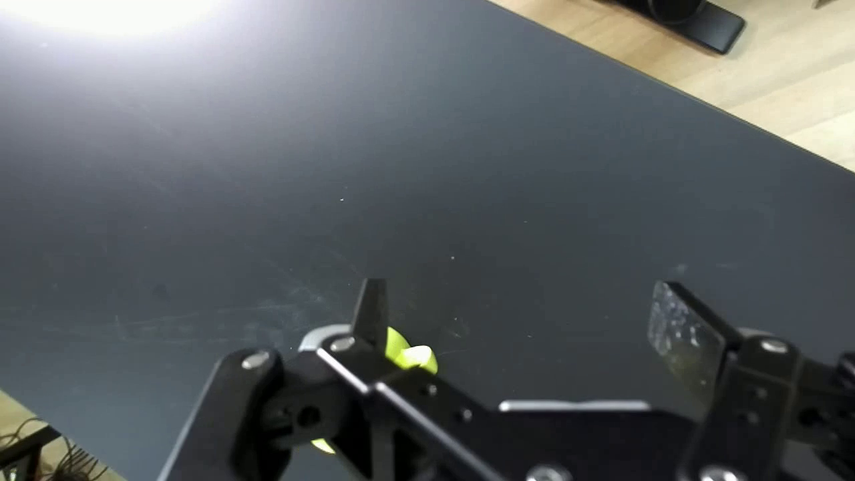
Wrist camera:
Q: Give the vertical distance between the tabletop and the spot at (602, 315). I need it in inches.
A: approximately 0.0 in
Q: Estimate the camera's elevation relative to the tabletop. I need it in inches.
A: approximately 17.1 in
